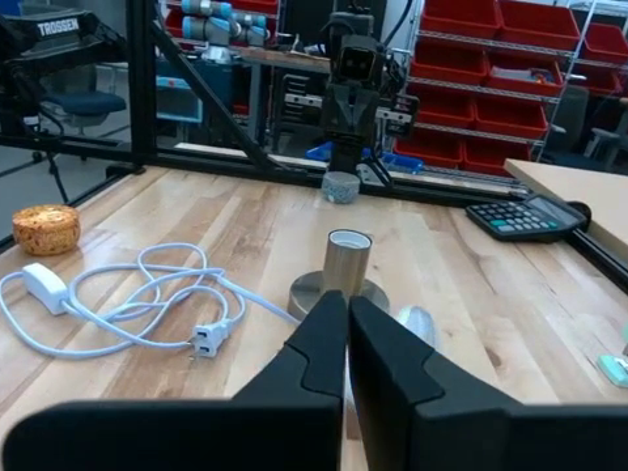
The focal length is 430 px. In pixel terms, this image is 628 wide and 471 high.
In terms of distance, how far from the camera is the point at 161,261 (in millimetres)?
461

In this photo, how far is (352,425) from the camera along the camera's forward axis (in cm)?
29.6

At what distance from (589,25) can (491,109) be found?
122.9 cm

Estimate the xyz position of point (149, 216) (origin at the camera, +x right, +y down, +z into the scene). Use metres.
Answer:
(-0.220, -0.025, 0.560)

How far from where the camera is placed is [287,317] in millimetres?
394

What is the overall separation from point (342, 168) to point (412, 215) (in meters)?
0.140

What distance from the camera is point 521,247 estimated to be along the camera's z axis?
627mm

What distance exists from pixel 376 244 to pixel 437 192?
9.77 inches

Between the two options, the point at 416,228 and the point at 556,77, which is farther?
the point at 556,77

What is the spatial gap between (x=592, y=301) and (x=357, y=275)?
12.70 inches

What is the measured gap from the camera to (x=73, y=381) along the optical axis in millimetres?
295

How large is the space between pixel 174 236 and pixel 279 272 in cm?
14.8

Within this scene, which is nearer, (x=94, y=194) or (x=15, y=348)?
(x=15, y=348)

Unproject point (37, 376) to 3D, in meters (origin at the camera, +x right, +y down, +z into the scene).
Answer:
(-0.198, 0.100, 0.295)

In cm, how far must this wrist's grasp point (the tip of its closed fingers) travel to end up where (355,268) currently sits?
27.1

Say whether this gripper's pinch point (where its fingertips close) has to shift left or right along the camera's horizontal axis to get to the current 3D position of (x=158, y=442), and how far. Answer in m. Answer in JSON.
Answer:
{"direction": "left", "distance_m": 0.022}

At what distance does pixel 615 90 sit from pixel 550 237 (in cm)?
391.8

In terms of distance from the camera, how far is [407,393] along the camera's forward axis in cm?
6.1

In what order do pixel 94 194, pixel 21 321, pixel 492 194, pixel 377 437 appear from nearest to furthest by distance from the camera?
pixel 377 437 → pixel 21 321 → pixel 94 194 → pixel 492 194

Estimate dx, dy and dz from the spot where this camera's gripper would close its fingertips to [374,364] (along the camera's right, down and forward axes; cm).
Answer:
(0.2, 0.4, -3.4)

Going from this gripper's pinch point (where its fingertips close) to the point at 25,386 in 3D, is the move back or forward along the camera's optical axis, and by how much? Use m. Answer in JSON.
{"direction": "forward", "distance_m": 0.175}

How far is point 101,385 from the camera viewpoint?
0.971 feet

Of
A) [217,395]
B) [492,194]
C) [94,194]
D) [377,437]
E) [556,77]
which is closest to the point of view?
[377,437]

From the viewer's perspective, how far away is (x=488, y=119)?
3.335 meters

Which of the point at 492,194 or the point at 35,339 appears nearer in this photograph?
the point at 35,339

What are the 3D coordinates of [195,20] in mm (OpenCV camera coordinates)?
(-761, -1380, 2682)

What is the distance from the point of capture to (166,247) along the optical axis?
48.4 cm
